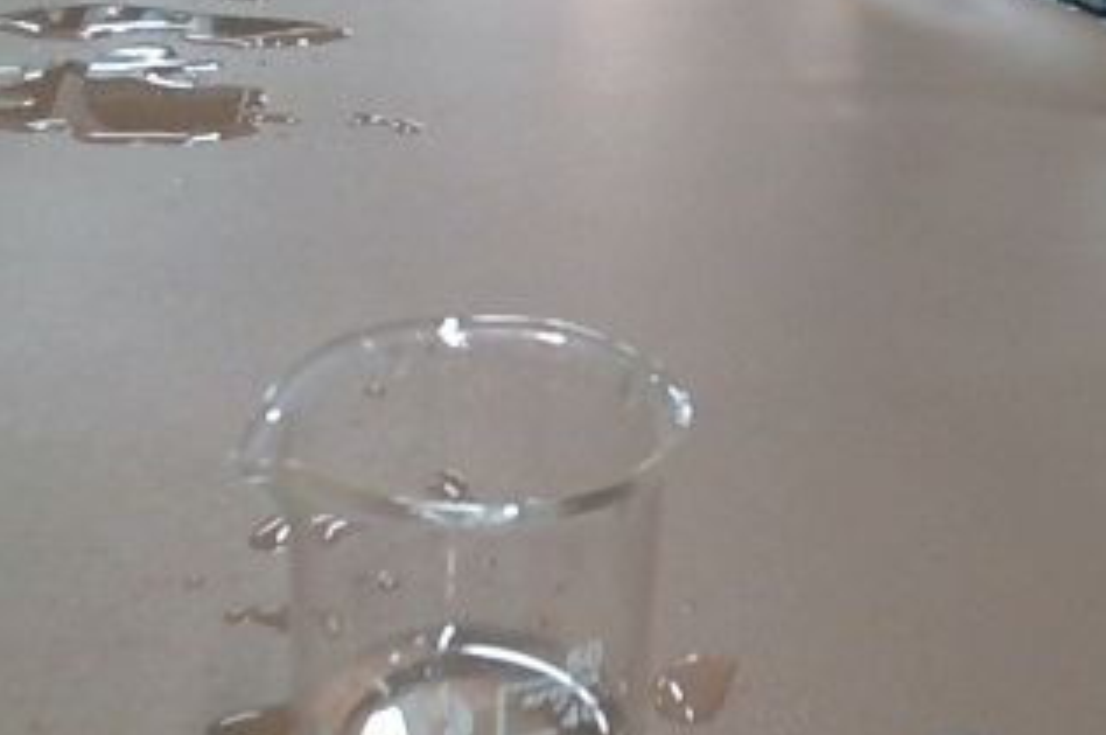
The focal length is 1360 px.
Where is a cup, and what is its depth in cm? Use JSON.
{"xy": [460, 470], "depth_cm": 21.0}
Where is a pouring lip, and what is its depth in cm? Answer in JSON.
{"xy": [306, 488], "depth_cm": 17.9}
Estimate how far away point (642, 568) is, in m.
0.202
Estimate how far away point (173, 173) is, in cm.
42.4
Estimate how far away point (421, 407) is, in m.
0.211
